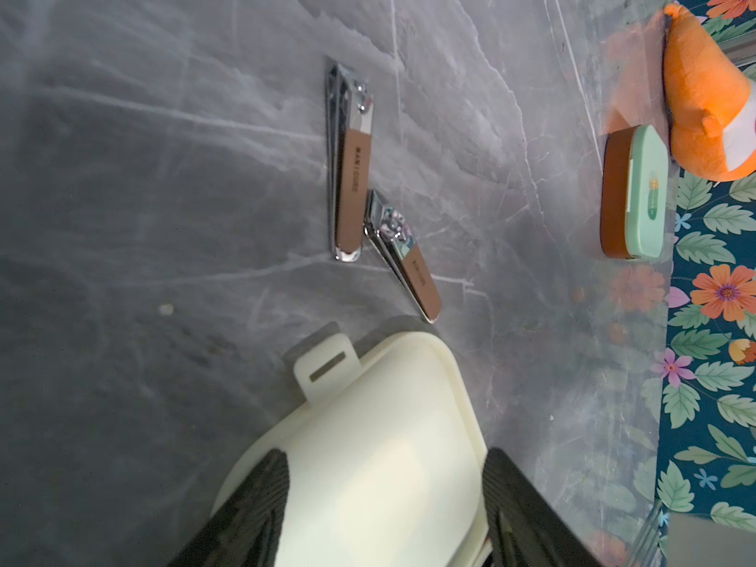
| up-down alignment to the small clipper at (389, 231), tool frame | up 2.0in |
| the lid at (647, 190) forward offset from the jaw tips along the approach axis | 9.0in |
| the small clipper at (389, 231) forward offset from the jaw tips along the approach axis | 2.2in |
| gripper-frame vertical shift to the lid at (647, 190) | up 1.2in |
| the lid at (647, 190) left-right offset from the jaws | right 9.1in |
